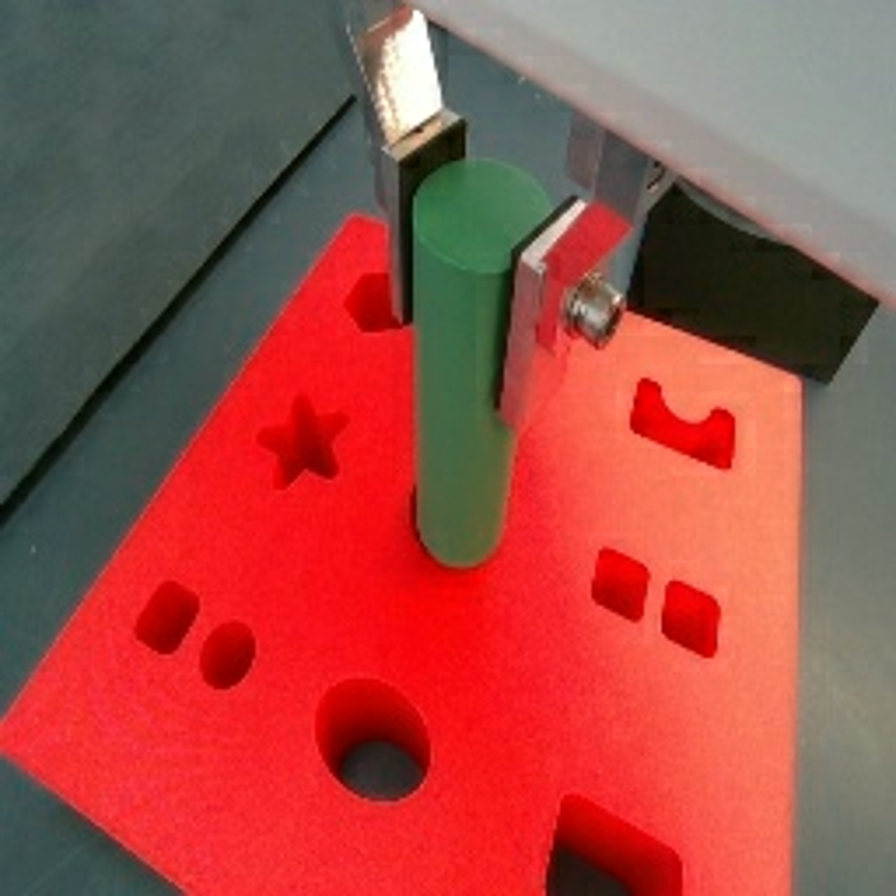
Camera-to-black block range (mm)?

302

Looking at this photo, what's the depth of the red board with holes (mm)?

175

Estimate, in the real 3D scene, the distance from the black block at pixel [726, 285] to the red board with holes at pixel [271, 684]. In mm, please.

278

